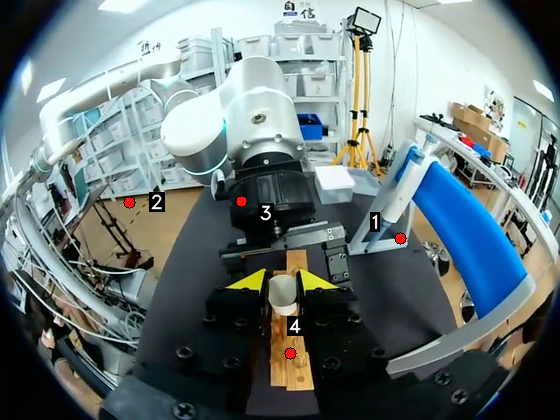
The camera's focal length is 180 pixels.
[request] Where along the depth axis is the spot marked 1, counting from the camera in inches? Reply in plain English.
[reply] Somewhere near 15.6 inches.
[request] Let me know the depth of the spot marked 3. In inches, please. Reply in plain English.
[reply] Approximately 5.0 inches.
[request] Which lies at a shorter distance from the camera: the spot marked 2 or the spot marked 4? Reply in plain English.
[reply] Looks like the spot marked 4.
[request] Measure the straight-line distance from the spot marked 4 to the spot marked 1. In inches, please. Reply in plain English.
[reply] Looks like 14.7 inches.
